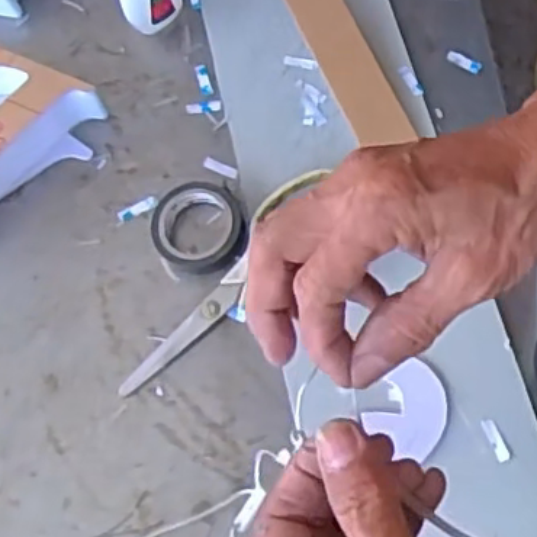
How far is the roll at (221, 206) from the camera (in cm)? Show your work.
Edges: (150, 228), (246, 228)
Physical size: about 6.4 cm
Size in the image = 246 - 150 = 96 px
Focal length: about 840 px
Distance from the camera = focal length * physical size / size in the image = 840 * 6.4 / 96 = 56.0 cm
